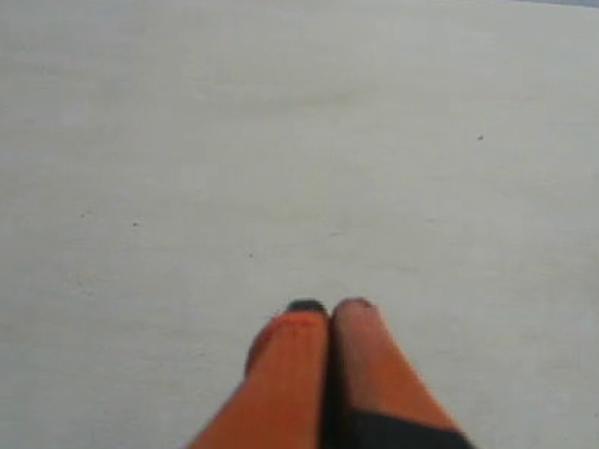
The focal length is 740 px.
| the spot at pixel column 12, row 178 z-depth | 16 inches. |
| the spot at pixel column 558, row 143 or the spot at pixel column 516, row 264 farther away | The spot at pixel column 558, row 143. |
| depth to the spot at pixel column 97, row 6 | 23 inches. |
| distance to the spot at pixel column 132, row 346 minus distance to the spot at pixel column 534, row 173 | -4 inches. |
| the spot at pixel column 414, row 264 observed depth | 15 inches. |
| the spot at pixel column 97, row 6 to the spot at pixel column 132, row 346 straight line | 14 inches. |
